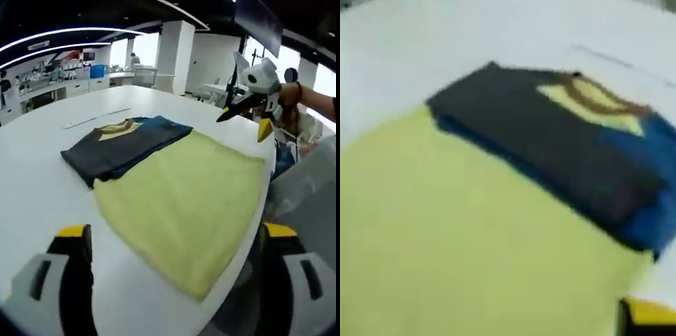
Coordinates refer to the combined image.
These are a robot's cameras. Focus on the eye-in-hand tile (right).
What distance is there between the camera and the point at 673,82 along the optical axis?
0.394 metres

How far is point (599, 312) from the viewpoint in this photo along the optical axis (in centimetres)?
17.1

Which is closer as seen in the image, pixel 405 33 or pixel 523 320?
pixel 523 320

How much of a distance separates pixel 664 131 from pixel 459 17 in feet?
2.067

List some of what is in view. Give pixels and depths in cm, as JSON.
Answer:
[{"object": "folded garment", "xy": [574, 151], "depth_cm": 28.0}]

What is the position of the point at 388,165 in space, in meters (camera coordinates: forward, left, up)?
(0.286, 0.131, 0.002)

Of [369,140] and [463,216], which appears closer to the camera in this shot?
[463,216]

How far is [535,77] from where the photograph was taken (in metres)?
0.398

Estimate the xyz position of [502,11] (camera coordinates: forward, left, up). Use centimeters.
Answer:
(71.1, -0.1, 44.9)

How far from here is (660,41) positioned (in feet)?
1.741

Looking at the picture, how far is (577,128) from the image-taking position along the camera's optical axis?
0.305 meters

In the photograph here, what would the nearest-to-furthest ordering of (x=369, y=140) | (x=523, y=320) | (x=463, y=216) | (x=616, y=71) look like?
1. (x=523, y=320)
2. (x=463, y=216)
3. (x=369, y=140)
4. (x=616, y=71)

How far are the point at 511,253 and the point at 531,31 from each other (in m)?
0.513

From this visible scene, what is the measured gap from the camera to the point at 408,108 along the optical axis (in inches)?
14.45

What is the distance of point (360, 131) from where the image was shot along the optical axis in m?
0.338

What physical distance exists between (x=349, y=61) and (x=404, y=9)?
1.664ft

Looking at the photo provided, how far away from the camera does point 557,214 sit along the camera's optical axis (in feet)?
0.771

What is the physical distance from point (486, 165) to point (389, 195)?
102 millimetres
